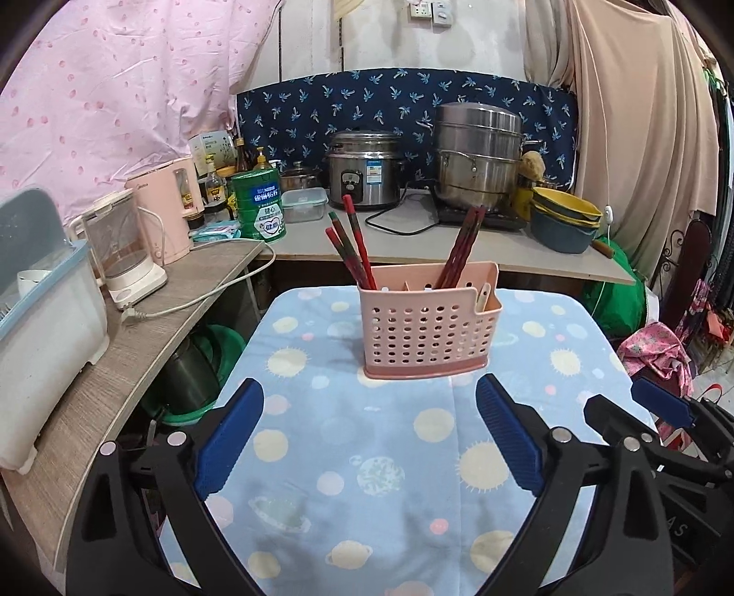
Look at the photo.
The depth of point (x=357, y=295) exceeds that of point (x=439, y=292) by 0.26 metres.
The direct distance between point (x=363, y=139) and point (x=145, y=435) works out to 0.98 metres.
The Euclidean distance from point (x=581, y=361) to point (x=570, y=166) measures 0.88 metres.
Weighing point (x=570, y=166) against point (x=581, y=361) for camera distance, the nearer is point (x=581, y=361).
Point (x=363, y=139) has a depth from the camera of 0.76 metres.
